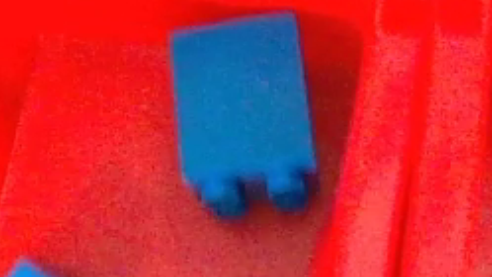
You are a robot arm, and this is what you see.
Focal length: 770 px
true width of the small blue lego at pixel <244, 127>: 30 millimeters
depth at the small blue lego at pixel <244, 127>: 182 millimeters
